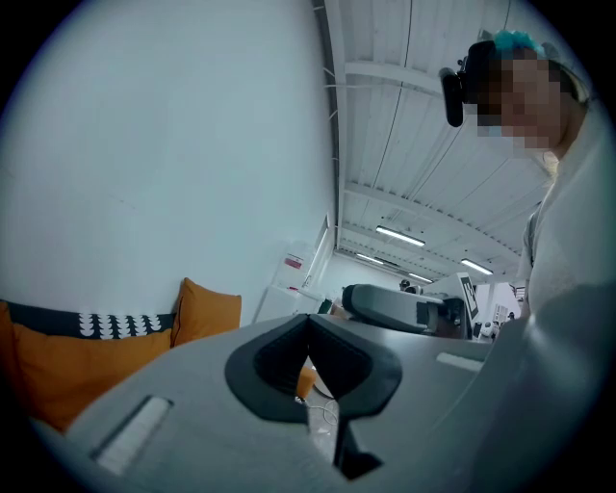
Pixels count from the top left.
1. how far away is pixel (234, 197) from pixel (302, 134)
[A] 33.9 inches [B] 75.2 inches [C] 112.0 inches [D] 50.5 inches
[A]
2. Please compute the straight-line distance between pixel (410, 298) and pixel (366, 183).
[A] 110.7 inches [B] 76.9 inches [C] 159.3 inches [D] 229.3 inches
[A]
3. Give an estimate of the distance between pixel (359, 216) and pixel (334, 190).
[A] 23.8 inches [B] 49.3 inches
[B]
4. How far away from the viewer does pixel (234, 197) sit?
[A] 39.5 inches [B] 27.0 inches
[B]
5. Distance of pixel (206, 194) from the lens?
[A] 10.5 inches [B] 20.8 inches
[B]
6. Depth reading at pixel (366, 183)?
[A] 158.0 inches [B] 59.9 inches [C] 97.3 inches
[C]
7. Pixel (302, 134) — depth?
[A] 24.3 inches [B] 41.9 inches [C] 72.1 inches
[B]
